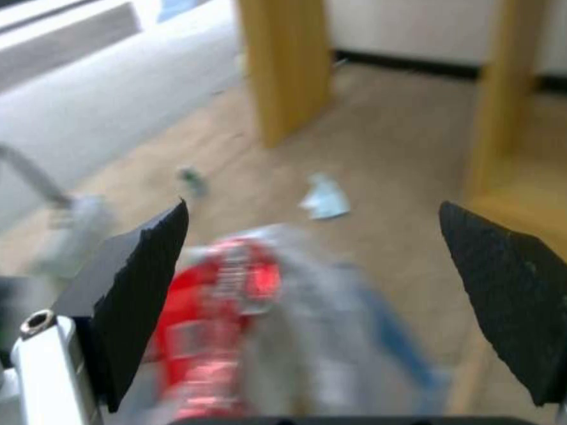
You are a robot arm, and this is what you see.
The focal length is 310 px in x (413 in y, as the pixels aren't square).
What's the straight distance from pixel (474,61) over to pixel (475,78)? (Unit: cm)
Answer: The distance is about 4.6 centimetres.
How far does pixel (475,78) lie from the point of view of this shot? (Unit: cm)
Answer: Pixel (475,78) sits about 111.1 centimetres away.
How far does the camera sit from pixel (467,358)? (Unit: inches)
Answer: Maybe 20.0 inches.
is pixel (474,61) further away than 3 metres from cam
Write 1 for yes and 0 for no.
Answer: 0
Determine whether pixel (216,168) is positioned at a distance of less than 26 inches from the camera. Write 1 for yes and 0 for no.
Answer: 0
